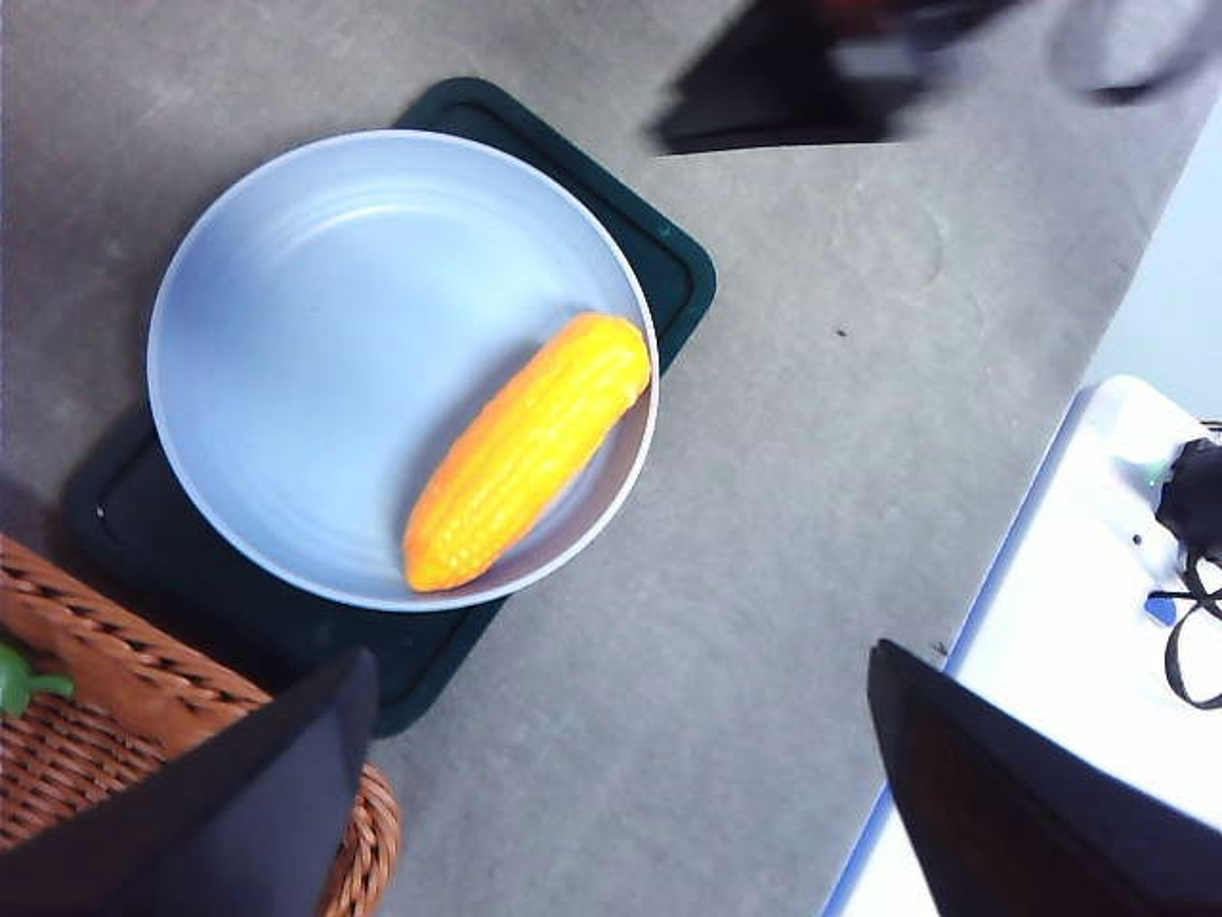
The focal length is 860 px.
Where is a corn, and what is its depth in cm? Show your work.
Pixel: (545, 425)
Opposite edges: (409, 584), (630, 323)
Span in the image = √((630 - 409)² + (584 - 323)²) = 342 px
Physical span ≈ 14.2 cm
Distance from the camera = focal length · physical span / span in the image = 860 · 14.2 / 342 = 35.7 cm
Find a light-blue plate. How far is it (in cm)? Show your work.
Pixel: (358, 295)
Opposite edges: (401, 130), (401, 610)
Span in the image = 610 - 130 = 480 px
Physical span ≈ 20.5 cm
Distance from the camera = focal length · physical span / span in the image = 860 · 20.5 / 480 = 36.7 cm
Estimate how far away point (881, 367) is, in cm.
44.6
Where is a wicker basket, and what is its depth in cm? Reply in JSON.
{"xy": [155, 696], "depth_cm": 29.5}
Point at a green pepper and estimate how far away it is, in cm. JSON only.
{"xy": [20, 682], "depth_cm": 29.2}
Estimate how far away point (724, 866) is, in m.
0.379
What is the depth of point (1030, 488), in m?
0.458
